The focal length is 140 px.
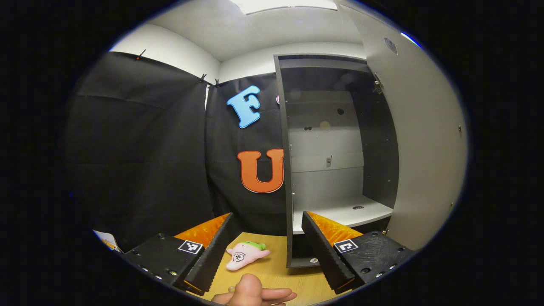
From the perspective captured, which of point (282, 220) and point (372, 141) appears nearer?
point (372, 141)

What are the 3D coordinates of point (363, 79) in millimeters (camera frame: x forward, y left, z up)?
(400, -403, 372)

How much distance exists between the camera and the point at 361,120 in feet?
1.784

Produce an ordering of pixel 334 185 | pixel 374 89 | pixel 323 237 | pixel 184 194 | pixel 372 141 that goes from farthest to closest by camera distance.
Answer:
1. pixel 184 194
2. pixel 334 185
3. pixel 372 141
4. pixel 374 89
5. pixel 323 237

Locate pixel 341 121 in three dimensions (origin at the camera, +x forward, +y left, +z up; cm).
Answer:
(60.4, -35.7, 18.7)

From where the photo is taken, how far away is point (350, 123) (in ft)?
1.950

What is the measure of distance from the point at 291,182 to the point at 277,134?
0.608 metres

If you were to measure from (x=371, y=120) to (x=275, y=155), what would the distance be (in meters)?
0.608

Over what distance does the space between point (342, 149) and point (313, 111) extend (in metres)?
0.265

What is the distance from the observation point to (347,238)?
0.246 feet

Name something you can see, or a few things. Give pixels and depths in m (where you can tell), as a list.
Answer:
- pink plush toy [245, 254]: 0.456 m
- white shelf [340, 210]: 0.417 m
- wooden table [276, 272]
- grey cabinet [380, 142]: 0.399 m

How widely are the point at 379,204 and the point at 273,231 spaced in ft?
2.398

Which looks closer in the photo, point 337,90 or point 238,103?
point 337,90

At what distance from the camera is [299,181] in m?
0.614

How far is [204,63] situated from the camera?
132.1cm

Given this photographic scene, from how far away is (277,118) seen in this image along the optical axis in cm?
90.2

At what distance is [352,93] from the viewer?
57.2cm

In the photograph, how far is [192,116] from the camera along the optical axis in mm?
829
